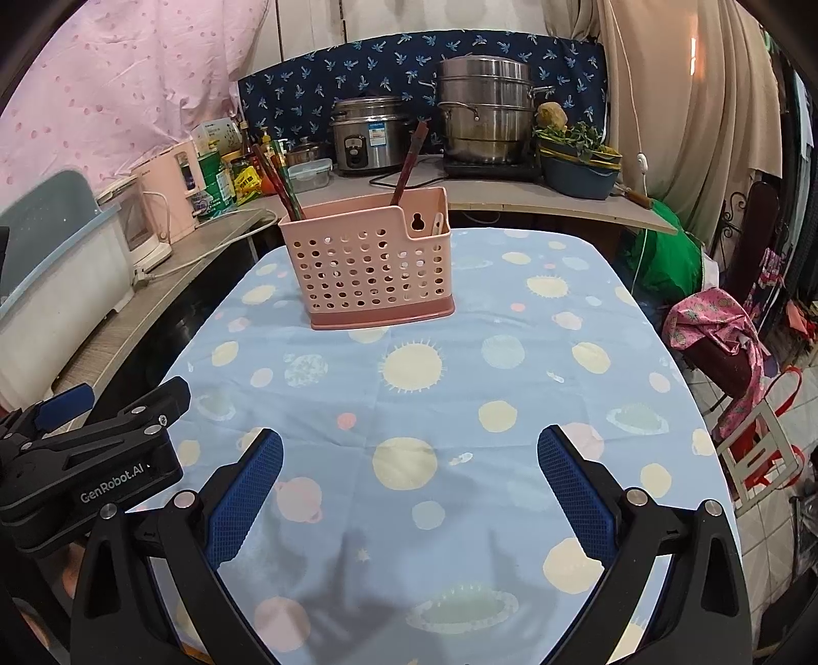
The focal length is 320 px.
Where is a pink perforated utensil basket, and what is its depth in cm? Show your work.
Pixel: (370, 262)
Opposite edges: (294, 270), (450, 251)
Size in pixels = sqrt((450 - 294)**2 + (270 - 251)**2) = 157 px
Actual size ~ 17.9 cm
Distance = focal length * actual size / size in pixels = 320 * 17.9 / 157 = 36.5 cm
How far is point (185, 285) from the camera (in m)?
0.445
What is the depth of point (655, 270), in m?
0.725
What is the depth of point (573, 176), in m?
0.634
